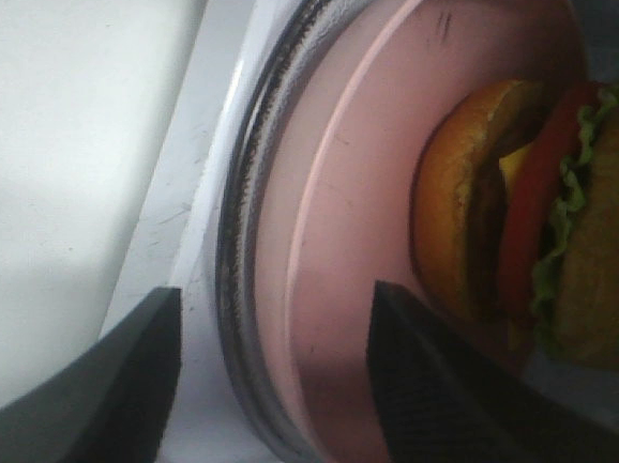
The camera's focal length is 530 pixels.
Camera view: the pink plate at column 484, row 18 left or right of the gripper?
Easy: right.
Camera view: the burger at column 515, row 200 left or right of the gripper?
Easy: right.
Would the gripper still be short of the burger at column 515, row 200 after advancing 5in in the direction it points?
No.
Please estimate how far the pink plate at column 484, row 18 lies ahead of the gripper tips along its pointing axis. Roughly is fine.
11cm more.
